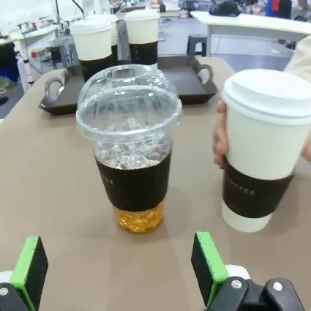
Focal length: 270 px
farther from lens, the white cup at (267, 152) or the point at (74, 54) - the point at (74, 54)
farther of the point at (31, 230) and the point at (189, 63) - the point at (189, 63)
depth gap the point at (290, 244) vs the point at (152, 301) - 38 mm
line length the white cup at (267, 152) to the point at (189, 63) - 600 mm
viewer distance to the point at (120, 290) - 237 mm
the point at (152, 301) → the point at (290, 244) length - 168 mm
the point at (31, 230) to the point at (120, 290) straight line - 142 mm
